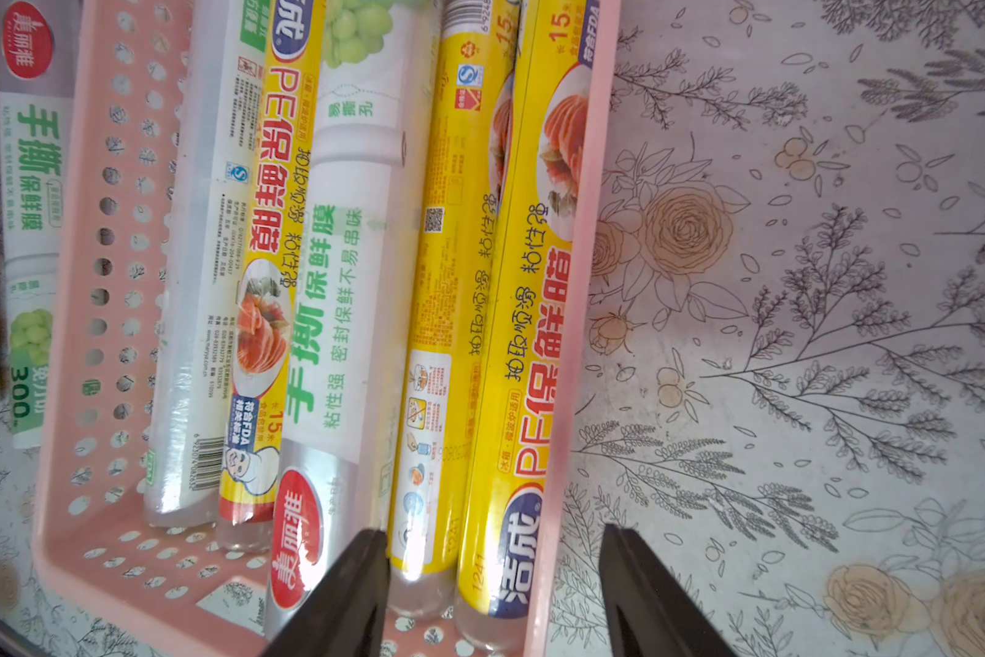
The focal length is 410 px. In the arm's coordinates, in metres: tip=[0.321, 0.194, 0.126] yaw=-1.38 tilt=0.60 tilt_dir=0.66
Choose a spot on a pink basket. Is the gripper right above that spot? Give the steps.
Pink basket: pixel (139, 573)
Going straight down, the gripper lands at: (550, 464)
Offset right in the picture ~ -0.195 m
Offset up in the picture ~ -0.057 m
Picture right, in the arm's axes = (cos(yaw), sin(yaw)) = (cos(-1.38), sin(-1.38)) = (0.190, -0.982)
Picture up, in the arm's axes = (-sin(yaw), cos(yaw)) = (0.982, 0.190)
Move = offset right * picture right + offset up * picture up = -0.195 * (0.190, -0.982) + (-0.057) * (0.982, 0.190) = (-0.093, 0.181) m
New position = tip + move = (0.321, 0.194) + (-0.093, 0.181) = (0.228, 0.375) m
Distance to move = sqrt((-0.093)**2 + 0.181**2) = 0.203 m
Lined up (within 0.02 m)? 0.203 >= 0.02, so no
